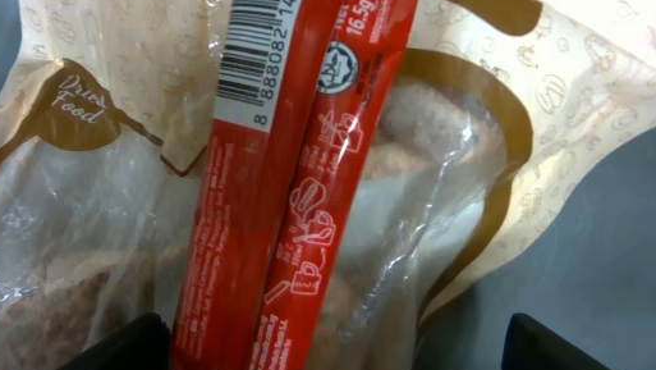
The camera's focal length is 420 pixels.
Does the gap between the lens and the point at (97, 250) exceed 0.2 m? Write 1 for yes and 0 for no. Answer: 0
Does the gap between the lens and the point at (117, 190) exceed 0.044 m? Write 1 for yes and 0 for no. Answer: 1
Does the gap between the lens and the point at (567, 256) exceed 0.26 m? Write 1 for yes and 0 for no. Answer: 0
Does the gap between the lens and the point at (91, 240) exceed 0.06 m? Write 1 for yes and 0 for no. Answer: 1
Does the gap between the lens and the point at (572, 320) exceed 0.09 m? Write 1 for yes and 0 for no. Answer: 1
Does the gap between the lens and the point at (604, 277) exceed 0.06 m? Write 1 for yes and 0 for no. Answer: 1
